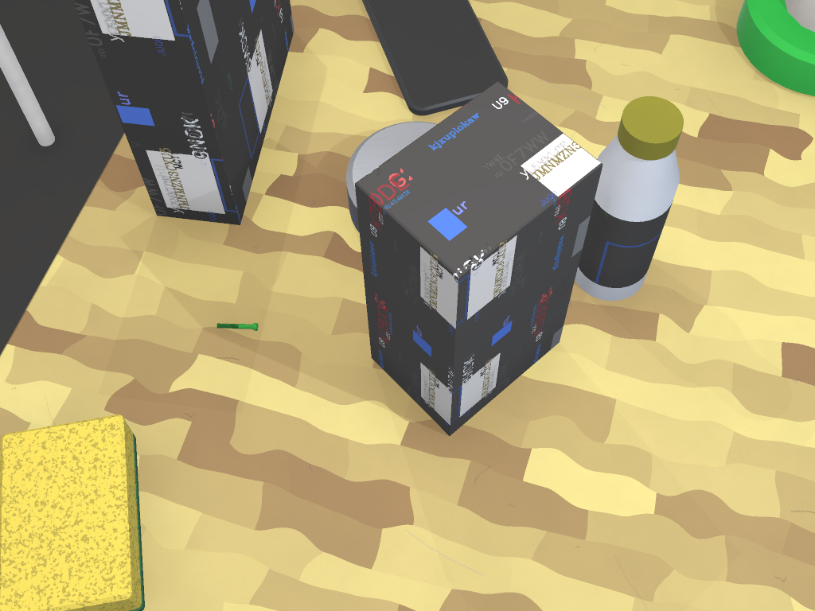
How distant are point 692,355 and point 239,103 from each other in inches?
11.92

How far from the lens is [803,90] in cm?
67.9

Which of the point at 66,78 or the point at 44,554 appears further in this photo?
the point at 66,78

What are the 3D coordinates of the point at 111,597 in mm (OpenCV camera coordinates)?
(-143, 141, 494)

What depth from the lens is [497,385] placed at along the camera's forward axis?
564mm

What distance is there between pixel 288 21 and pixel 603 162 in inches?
10.99

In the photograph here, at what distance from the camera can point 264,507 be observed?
54.6cm

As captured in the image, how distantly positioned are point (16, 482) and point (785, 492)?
404 mm

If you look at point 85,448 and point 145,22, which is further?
point 85,448

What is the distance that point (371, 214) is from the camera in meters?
0.453

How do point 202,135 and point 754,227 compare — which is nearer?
point 202,135

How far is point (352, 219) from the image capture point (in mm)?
631

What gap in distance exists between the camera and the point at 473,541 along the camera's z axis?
535 mm

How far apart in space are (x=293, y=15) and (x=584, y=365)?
33.6 cm

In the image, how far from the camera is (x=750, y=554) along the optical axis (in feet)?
1.738

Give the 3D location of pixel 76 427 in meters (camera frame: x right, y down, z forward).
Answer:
(-0.175, 0.064, 0.539)

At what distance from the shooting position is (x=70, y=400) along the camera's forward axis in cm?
57.9
